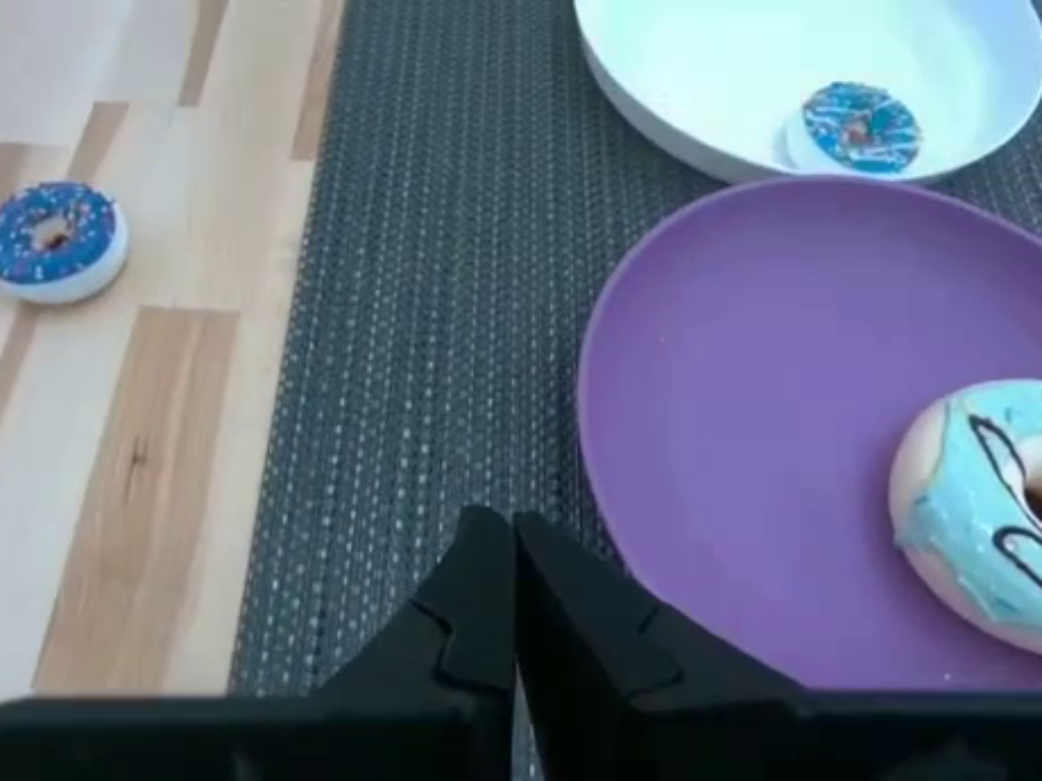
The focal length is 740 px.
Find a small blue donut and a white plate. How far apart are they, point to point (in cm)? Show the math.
Small blue donut: pixel (855, 125), depth ≈ 28.4 cm
White plate: pixel (687, 91), depth ≈ 31.2 cm
Offset across the image ≈ 6.2 cm
Depth offset = 31.2 - 28.4 = 2.8 cm
Distance = sqrt(offset across the image^2 + depth offset^2) = sqrt(6.2^2 + 2.8^2) = 6.8 cm
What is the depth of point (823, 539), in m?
0.228
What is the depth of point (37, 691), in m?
0.210
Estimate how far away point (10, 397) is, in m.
0.249
